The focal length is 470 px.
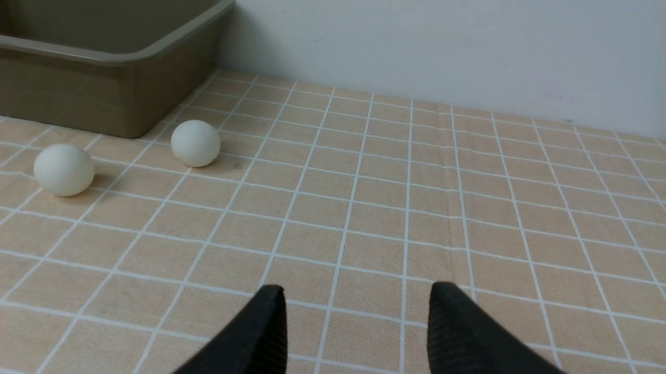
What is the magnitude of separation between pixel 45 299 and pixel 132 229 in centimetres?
7.4

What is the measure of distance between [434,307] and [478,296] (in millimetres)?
233

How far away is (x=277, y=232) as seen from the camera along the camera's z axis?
35.7 centimetres

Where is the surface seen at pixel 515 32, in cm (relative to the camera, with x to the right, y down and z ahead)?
(18.8, -17.8, 51.7)

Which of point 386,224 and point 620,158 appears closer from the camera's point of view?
point 386,224

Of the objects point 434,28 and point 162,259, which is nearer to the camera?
point 162,259

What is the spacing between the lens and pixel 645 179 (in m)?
0.480

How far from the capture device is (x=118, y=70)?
37.4 centimetres

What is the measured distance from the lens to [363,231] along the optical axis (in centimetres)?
36.9

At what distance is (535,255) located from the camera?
0.368 metres

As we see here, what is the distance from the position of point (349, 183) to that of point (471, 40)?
239 mm

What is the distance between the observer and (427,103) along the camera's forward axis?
1.878 feet

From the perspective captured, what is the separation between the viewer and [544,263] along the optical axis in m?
0.362

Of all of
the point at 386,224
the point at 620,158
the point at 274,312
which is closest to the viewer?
the point at 274,312

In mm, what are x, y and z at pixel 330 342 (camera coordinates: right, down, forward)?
(-8, 88, 283)

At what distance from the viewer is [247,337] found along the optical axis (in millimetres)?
88

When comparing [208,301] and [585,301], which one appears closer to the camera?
[208,301]

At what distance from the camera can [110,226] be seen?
34.2 centimetres

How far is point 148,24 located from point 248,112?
17.3cm

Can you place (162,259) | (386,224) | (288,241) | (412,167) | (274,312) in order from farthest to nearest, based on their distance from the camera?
1. (412,167)
2. (386,224)
3. (288,241)
4. (162,259)
5. (274,312)

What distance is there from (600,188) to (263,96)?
14.37 inches

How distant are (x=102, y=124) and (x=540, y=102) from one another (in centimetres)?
47.0

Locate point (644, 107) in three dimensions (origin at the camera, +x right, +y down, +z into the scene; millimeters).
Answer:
(347, -101, 545)
